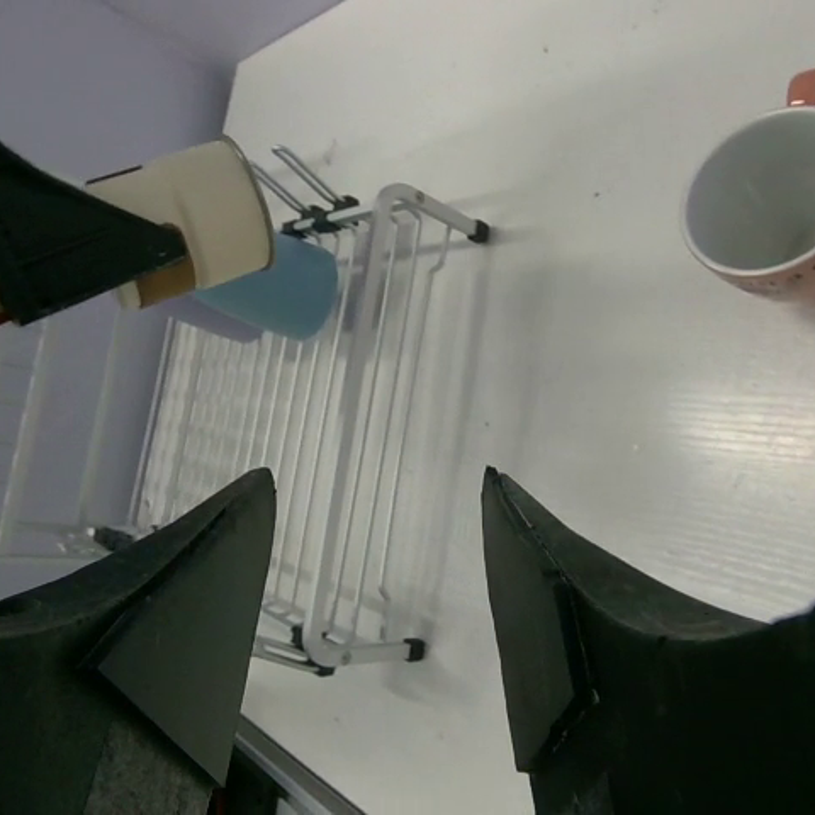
**Question:** To stack the salmon-pink mug on top of the light blue cup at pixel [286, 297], which way across the picture must the salmon-pink mug be moved, left or right?
Options: right | left
**Answer:** left

**Question:** Suppose the salmon-pink mug is slid to the right in the camera's view while the gripper stays still. Relative to the gripper, is the salmon-pink mug moving toward it or away from it?
Options: toward it | away from it
**Answer:** away from it

